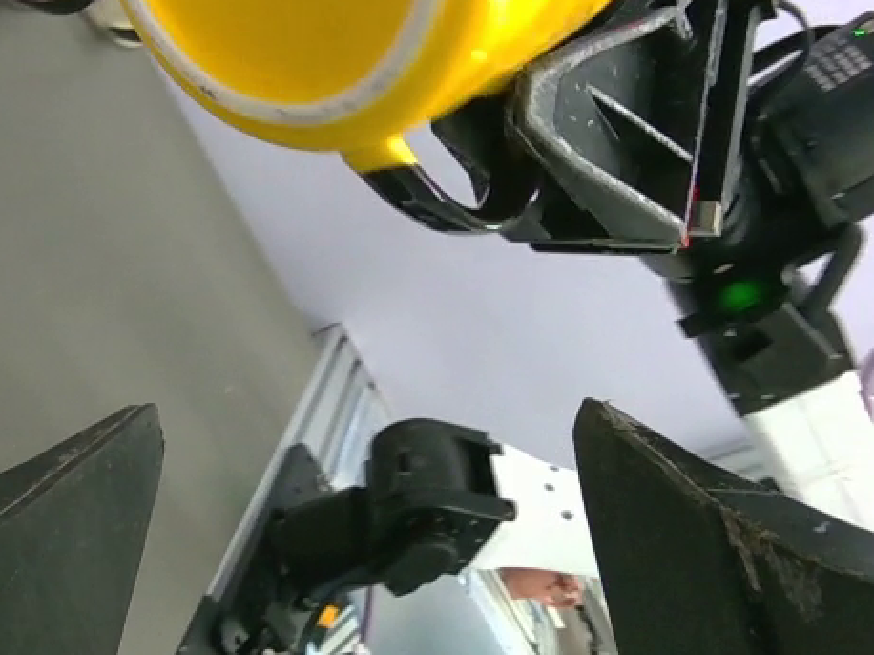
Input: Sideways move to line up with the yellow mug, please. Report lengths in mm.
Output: Left 6 millimeters.
